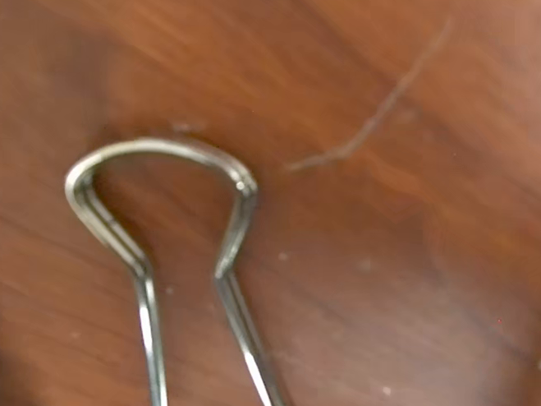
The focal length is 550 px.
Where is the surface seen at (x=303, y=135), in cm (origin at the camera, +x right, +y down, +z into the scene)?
(0.3, -0.6, 5.8)

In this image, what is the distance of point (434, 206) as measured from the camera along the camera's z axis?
0.060 m

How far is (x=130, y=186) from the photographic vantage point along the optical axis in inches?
2.57

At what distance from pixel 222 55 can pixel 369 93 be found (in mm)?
15

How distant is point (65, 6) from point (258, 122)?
0.021 m

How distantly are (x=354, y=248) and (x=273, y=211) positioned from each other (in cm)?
1.0

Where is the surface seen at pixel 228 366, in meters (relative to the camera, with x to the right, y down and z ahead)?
(-0.006, 0.023, 0.080)

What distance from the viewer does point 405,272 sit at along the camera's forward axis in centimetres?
6.5

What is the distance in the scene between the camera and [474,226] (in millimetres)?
60

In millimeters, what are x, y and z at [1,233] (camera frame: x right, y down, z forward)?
(-35, 4, 73)

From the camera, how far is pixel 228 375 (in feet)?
0.268

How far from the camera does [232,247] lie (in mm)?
65

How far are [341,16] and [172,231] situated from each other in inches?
1.24

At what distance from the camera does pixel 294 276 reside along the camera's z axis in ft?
0.226

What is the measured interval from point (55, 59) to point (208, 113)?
0.053ft

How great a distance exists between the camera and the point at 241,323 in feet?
0.230

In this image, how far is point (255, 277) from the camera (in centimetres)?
7.0

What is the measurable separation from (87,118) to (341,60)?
0.091 feet
